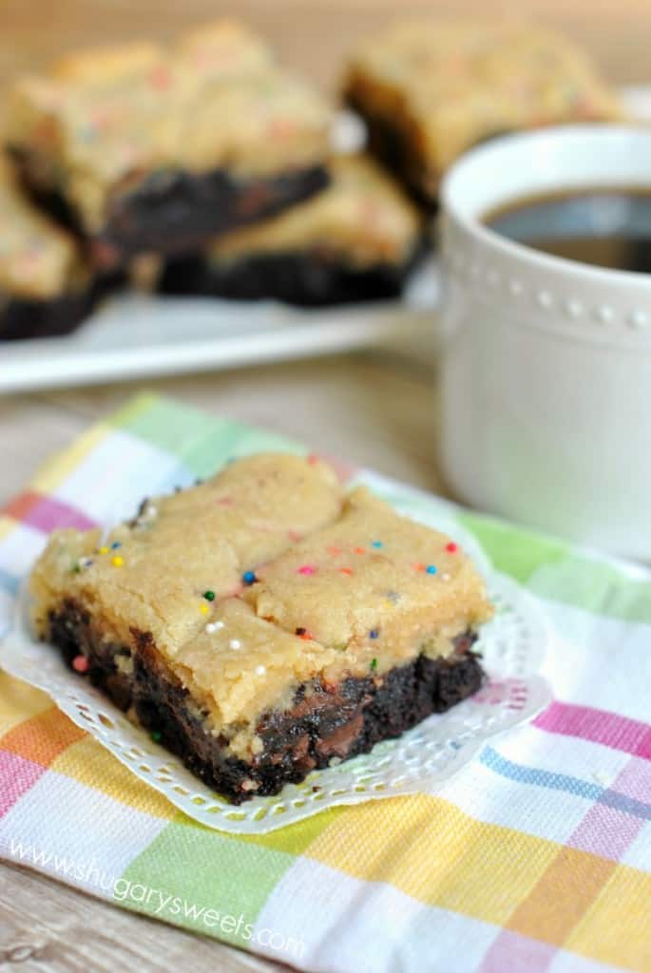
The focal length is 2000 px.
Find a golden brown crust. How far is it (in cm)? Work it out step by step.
Location: (265, 585)
Endpoints: (31, 585), (483, 590)
Span in the image = √((483 - 31)² + (590 - 585)²) = 452 px
Physical span ≈ 7.9 cm
Depth = focal length · physical span / span in the image = 2000 · 7.9 / 452 = 35.0 cm
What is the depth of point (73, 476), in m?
0.419
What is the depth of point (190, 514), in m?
0.363
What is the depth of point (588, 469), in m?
0.401
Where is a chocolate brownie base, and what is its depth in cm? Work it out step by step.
Location: (280, 732)
Endpoints: (65, 658), (470, 694)
Span in the image = √((470 - 65)² + (694 - 658)²) = 407 px
Physical span ≈ 6.9 cm
Depth = focal length · physical span / span in the image = 2000 · 6.9 / 407 = 33.9 cm
